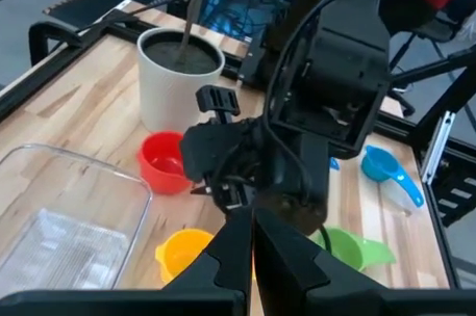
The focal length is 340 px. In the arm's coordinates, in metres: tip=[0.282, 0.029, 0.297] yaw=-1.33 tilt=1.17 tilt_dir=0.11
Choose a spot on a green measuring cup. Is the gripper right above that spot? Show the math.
Green measuring cup: at (360, 253)
Where the gripper would land: below the picture
Gap right in the picture ≈ 0.266 m
Gap up in the picture ≈ 0.182 m
Picture right, in the arm's axes = (cos(yaw), sin(yaw)) = (cos(-1.33), sin(-1.33)) = (0.238, -0.971)
Picture up, in the arm's axes = (-sin(yaw), cos(yaw)) = (0.971, 0.238)
Move = gap right × picture right + gap up × picture up = 0.266 × (0.238, -0.971) + 0.182 × (0.971, 0.238) = (0.240, -0.215) m
Goal = tip + move = (0.282, 0.029) + (0.240, -0.215) = (0.522, -0.186) m
Distance to move = √(0.240² + (-0.215)²) = 0.322 m
Lined up (within 0.02 m)? 0.322 ≥ 0.02, so no
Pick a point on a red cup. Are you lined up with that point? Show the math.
Red cup: at (159, 155)
Where the gripper would land: below the picture
Gap right in the picture ≈ -0.026 m
Gap up in the picture ≈ 0.314 m
Picture right, in the arm's axes = (cos(yaw), sin(yaw)) = (cos(-1.33), sin(-1.33)) = (0.238, -0.971)
Picture up, in the arm's axes = (-sin(yaw), cos(yaw)) = (0.971, 0.238)
Move = gap right × picture right + gap up × picture up = -0.026 × (0.238, -0.971) + 0.314 × (0.971, 0.238) = (0.299, 0.100) m
Goal = tip + move = (0.282, 0.029) + (0.299, 0.100) = (0.581, 0.129) m
Distance to move = √(0.299² + 0.100²) = 0.315 m
Lined up (within 0.02 m)? 0.315 ≥ 0.02, so no
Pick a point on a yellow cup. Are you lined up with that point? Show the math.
Yellow cup: at (188, 242)
Where the gripper would land: below the picture
Gap right in the picture ≈ 0.026 m
Gap up in the picture ≈ 0.163 m
Picture right, in the arm's axes = (cos(yaw), sin(yaw)) = (cos(-1.33), sin(-1.33)) = (0.238, -0.971)
Picture up, in the arm's axes = (-sin(yaw), cos(yaw)) = (0.971, 0.238)
Move = gap right × picture right + gap up × picture up = 0.026 × (0.238, -0.971) + 0.163 × (0.971, 0.238) = (0.164, 0.014) m
Goal = tip + move = (0.282, 0.029) + (0.164, 0.014) = (0.446, 0.043) m
Distance to move = √(0.164² + 0.014²) = 0.165 m
Lined up (within 0.02 m)? 0.165 ≥ 0.02, so no
